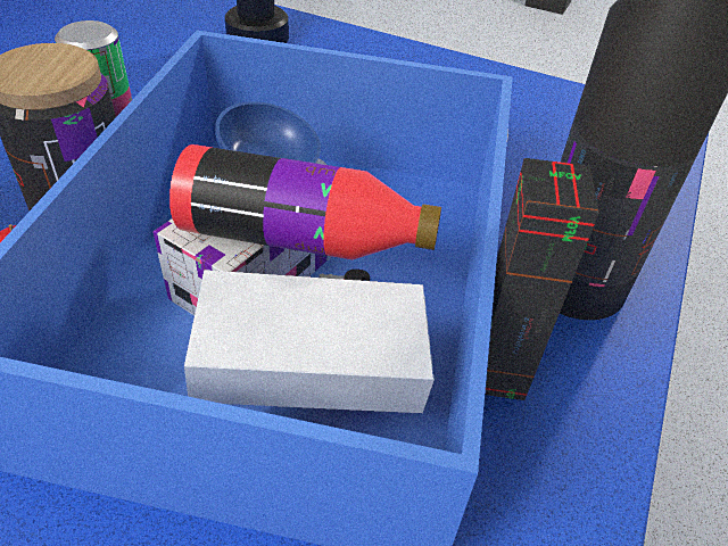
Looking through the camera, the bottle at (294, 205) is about 42.6 cm away.
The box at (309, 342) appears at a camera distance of 38.0 cm.
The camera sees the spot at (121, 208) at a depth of 52.2 cm.
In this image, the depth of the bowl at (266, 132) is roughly 55.2 cm.
